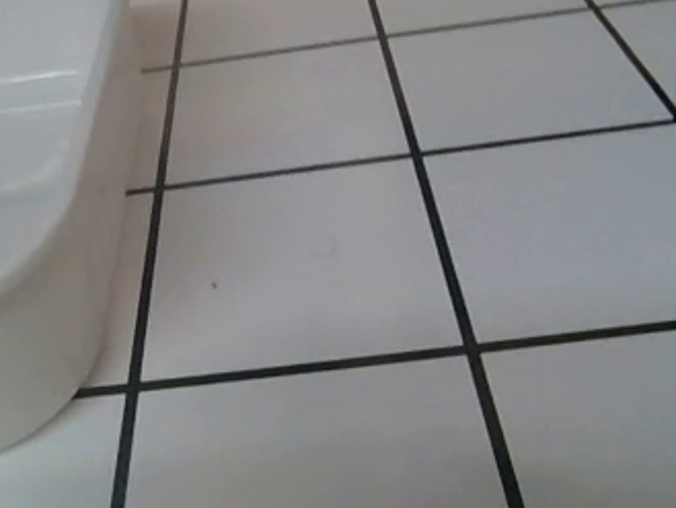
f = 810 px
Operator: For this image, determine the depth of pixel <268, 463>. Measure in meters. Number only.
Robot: 0.214
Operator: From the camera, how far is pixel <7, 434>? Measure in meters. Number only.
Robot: 0.217
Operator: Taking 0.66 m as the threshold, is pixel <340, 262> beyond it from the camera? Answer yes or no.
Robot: no
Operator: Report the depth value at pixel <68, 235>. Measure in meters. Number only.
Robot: 0.206
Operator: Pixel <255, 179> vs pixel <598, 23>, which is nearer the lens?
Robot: pixel <255, 179>
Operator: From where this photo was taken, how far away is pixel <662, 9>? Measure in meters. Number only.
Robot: 0.384
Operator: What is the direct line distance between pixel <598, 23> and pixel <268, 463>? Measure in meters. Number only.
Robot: 0.268
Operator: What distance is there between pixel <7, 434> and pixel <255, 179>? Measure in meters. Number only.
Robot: 0.136
